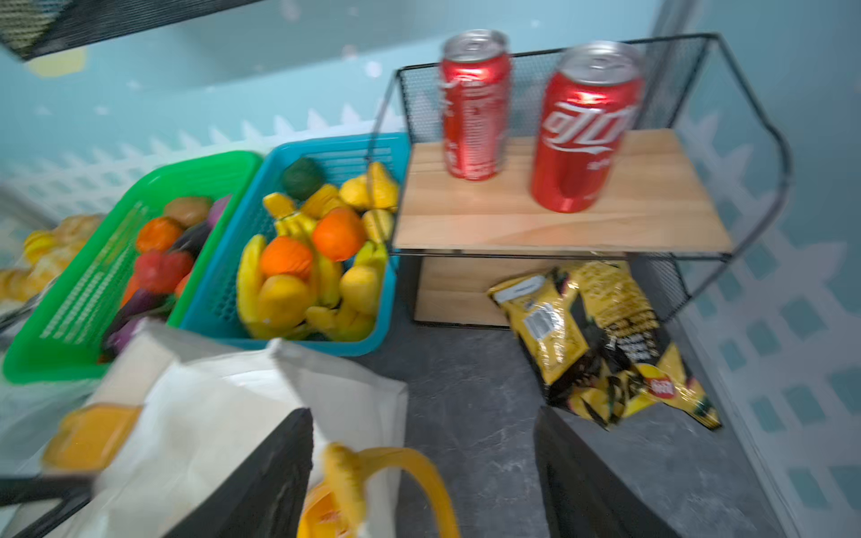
Operator: What depth does the camera see the soda can near (593, 94) at? No need to be exact. Tell me briefly.
Robot: Maybe 20 cm.
Operator: How wide do my fingers need to spread to hold the soda can near (593, 94)? No need to be exact. Tell me briefly.
Robot: I'd estimate 6 cm.
Operator: Depth to the blue basket near (210, 318), please. No need to be exact. Tell me briefly.
Robot: It's roughly 39 cm from the lens.
Operator: From where this photo was taken, how far away is the crinkly yellow-and-black snack packet near (608, 363)? No need to be exact. Tell me briefly.
Robot: It's roughly 35 cm from the lens.
